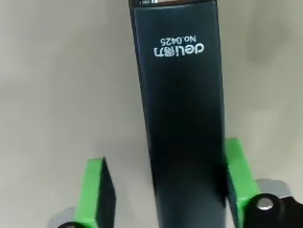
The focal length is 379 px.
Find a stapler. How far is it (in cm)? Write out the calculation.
Location: (177, 128)
Edge pixels: (145, 122), (224, 111)
Apparent size = sqrt((224 - 145)^2 + (122 - 111)^2) = 80 px
True size ≈ 2.7 cm
Depth = focal length * true size / apparent size = 379 * 2.7 / 80 = 12.8 cm
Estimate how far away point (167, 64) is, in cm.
12.2
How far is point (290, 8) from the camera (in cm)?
15.5
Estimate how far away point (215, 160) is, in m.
0.131
